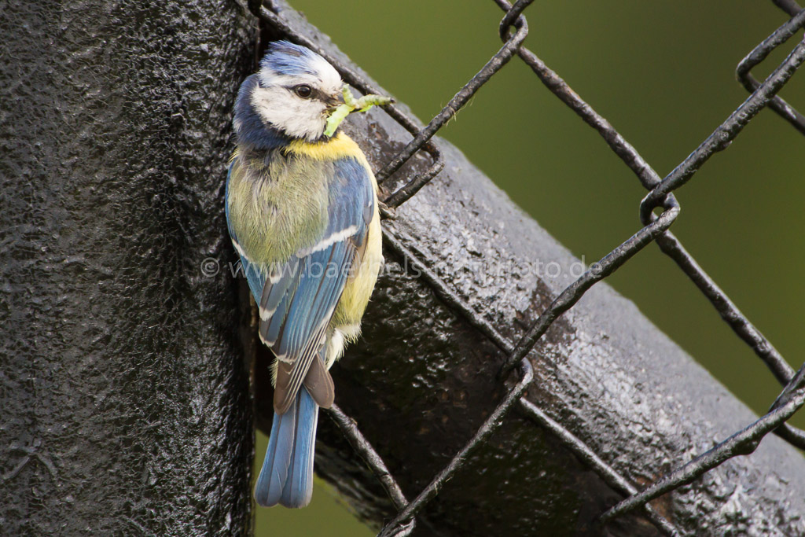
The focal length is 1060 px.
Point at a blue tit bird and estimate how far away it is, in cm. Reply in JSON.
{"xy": [299, 247], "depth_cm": 26.4}
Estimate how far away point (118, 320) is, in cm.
21.0
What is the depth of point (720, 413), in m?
0.234
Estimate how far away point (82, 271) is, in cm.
20.7
